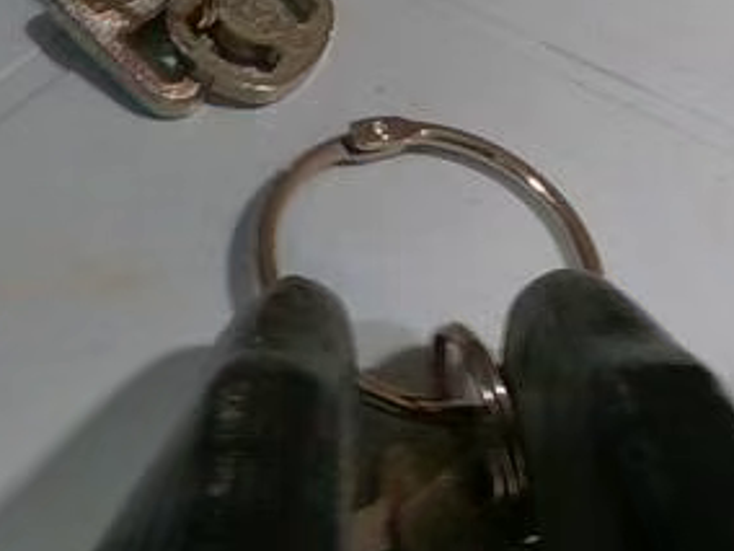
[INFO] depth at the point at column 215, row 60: 5.2 in.
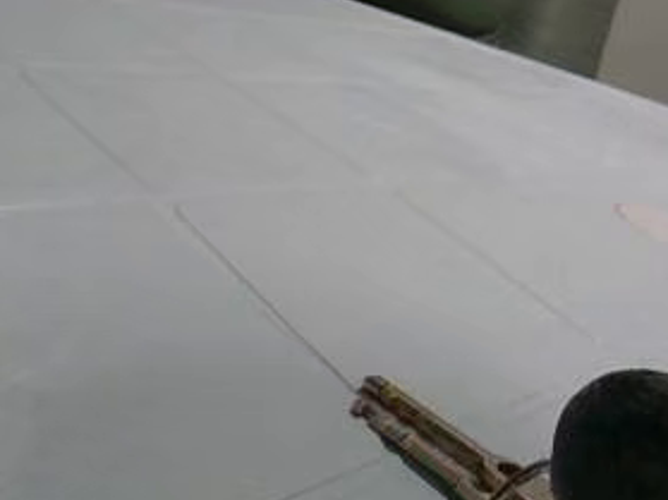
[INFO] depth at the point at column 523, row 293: 13.2 in.
